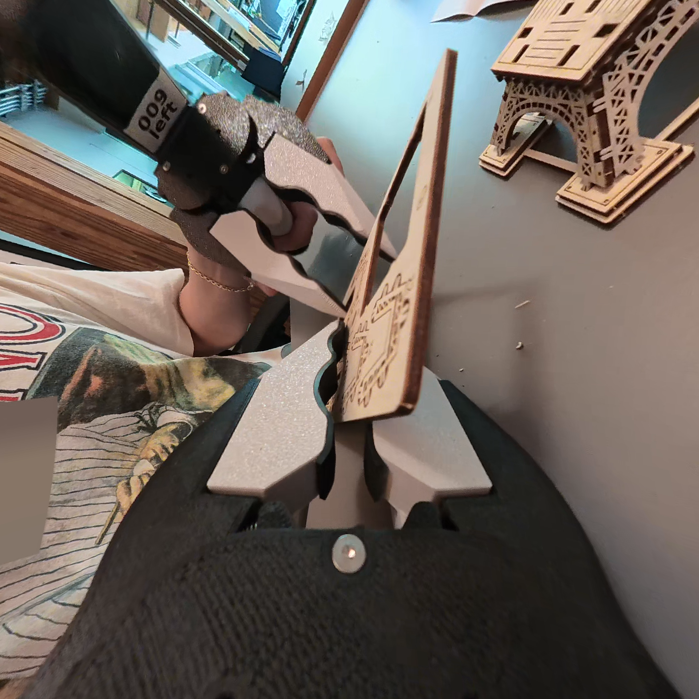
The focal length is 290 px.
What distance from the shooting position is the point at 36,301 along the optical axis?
282 millimetres

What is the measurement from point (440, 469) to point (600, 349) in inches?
2.59

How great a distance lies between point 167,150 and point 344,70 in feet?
1.560

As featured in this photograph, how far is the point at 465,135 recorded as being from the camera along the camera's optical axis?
17.7 centimetres

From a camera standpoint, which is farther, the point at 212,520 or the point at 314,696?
the point at 212,520

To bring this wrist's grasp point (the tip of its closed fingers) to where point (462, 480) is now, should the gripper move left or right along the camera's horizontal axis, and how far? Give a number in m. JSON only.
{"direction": "right", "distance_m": 0.025}

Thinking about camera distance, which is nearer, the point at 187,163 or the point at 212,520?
the point at 212,520

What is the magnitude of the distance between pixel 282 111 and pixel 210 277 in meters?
0.206

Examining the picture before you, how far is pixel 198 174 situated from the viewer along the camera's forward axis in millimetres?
178

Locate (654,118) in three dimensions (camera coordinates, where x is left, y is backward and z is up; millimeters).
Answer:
(-101, -97, 77)

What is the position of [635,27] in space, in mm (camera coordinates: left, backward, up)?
(-76, -78, 85)

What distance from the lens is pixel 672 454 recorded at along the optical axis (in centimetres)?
7.1

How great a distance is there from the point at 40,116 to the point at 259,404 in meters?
5.759

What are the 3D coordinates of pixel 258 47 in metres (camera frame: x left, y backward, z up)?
(1.231, -3.973, 4.096)

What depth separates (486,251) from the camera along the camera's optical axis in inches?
5.35

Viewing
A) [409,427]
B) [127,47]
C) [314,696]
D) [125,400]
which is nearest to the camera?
[314,696]

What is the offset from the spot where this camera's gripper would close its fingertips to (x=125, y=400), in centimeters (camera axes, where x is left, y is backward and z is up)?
(20.2, -11.2, -6.0)

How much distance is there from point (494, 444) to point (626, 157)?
9.9 cm

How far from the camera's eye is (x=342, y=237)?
0.275 metres

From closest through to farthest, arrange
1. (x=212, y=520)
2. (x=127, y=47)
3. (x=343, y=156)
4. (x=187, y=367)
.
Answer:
(x=212, y=520), (x=127, y=47), (x=187, y=367), (x=343, y=156)

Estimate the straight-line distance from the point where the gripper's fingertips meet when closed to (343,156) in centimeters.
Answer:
29.5

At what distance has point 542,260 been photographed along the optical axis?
113 millimetres

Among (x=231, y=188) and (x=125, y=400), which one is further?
(x=125, y=400)

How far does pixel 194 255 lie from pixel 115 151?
17.692 ft

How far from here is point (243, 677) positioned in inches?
1.49

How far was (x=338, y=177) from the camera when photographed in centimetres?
16.2

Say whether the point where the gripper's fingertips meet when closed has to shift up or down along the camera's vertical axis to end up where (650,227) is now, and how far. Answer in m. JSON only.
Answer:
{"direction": "up", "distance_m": 0.023}
